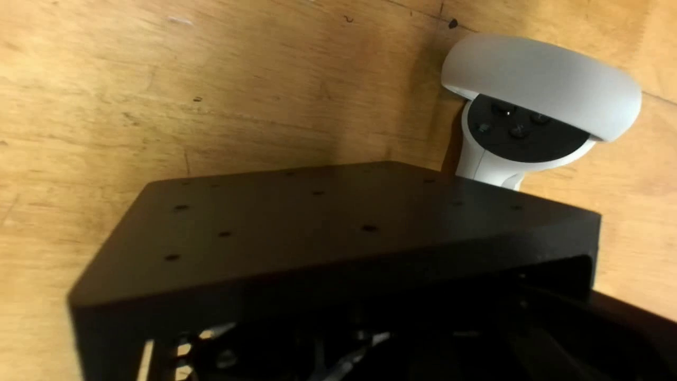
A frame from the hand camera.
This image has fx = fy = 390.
Which is at less depth: the spot at (x=645, y=157) or the spot at (x=396, y=174)?
=> The spot at (x=396, y=174)
What depth does the camera see the spot at (x=157, y=64) at?
=> 7.2 inches
Find the difference in distance from the camera, the spot at (x=449, y=120) versus the spot at (x=273, y=88).
=> 1.5 inches
How far back from the lens is the spot at (x=257, y=114)?
=> 8.0 inches
Could you estimate how far the spot at (x=308, y=73) is from the camera?
=> 8.1 inches
How far is the spot at (x=308, y=73) away from the spot at (x=396, y=174)?
=> 2.9 inches
